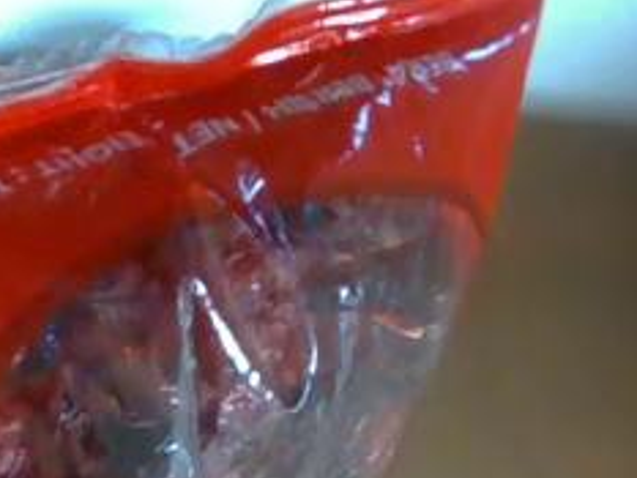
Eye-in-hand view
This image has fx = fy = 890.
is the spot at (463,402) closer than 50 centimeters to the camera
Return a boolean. False
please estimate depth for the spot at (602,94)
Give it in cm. 99 centimeters.
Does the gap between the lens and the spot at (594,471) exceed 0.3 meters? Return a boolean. True
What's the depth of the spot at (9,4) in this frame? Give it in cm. 56 centimeters.
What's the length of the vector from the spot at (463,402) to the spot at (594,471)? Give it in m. 0.15 meters.
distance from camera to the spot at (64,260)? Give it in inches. 4 inches.
